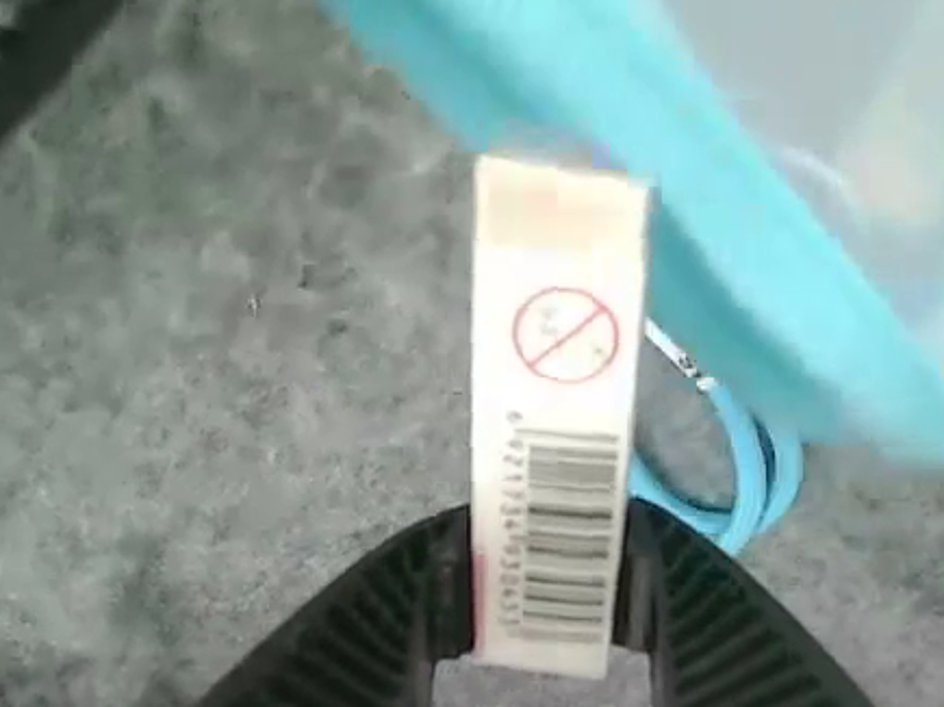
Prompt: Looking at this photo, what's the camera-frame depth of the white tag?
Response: ~10.5 cm

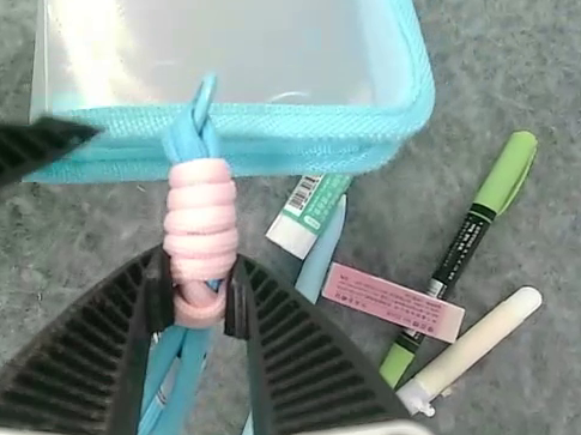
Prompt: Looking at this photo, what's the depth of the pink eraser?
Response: ~23.4 cm

